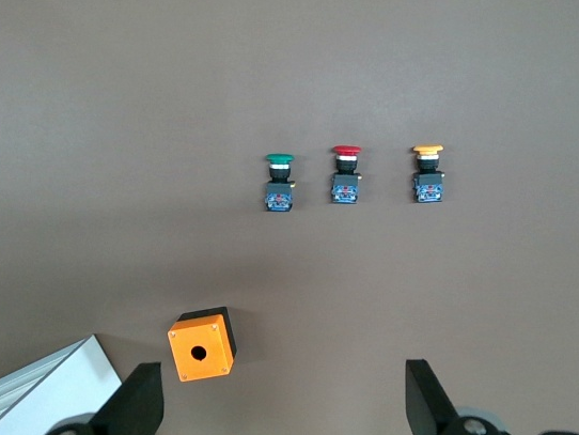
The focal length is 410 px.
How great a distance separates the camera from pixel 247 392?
0.659 metres

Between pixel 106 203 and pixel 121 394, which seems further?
pixel 106 203

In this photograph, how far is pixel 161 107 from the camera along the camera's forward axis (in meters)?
0.586

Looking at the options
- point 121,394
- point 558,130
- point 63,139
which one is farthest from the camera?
point 63,139

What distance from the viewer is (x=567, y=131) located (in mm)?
557

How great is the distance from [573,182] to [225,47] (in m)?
0.526

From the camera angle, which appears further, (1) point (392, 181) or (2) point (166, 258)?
(2) point (166, 258)

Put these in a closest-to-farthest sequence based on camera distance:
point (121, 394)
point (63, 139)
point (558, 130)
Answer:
point (121, 394) → point (558, 130) → point (63, 139)

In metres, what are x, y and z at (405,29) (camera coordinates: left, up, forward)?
(-0.156, 0.253, 0.546)

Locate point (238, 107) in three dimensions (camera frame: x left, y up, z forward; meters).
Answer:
(0.070, 0.153, 0.579)

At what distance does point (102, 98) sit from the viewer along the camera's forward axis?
1.932 feet

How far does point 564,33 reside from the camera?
0.533m

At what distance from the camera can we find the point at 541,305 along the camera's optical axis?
60.4 centimetres

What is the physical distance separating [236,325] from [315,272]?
5.84 inches

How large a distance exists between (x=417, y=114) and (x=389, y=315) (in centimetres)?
29.9

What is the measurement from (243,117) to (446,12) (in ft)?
1.010

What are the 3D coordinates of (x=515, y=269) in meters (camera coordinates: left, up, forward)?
(-0.337, -0.078, 0.597)

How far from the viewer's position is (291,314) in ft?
2.069

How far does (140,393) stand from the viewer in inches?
5.24

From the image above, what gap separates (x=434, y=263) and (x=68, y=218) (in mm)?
544

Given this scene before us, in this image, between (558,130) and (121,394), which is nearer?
(121,394)

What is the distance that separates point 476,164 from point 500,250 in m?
0.134

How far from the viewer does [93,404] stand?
22.95 inches
